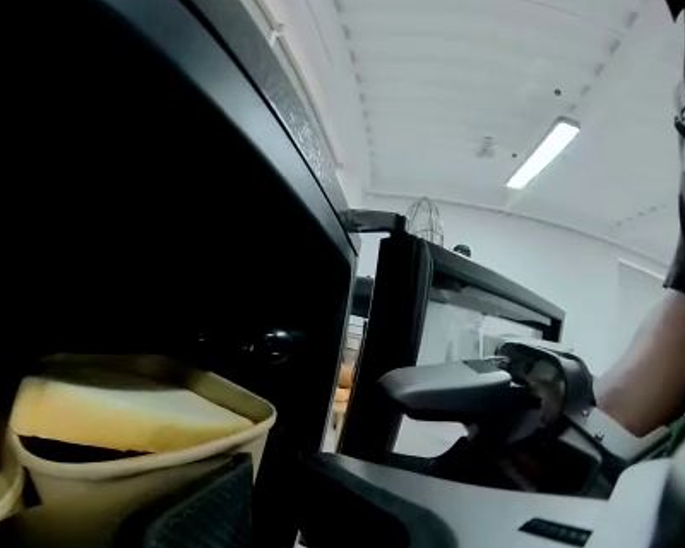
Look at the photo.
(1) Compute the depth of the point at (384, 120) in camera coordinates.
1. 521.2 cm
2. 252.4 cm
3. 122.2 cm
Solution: 2. 252.4 cm
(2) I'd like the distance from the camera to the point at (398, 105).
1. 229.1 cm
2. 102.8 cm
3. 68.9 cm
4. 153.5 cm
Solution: 1. 229.1 cm
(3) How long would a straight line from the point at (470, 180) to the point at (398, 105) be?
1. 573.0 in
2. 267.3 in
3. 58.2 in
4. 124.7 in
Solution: 3. 58.2 in
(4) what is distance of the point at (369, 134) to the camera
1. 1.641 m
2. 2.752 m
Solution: 2. 2.752 m
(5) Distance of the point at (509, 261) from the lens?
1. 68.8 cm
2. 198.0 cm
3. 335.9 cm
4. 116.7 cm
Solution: 3. 335.9 cm
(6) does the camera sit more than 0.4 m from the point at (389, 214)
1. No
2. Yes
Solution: 1. No
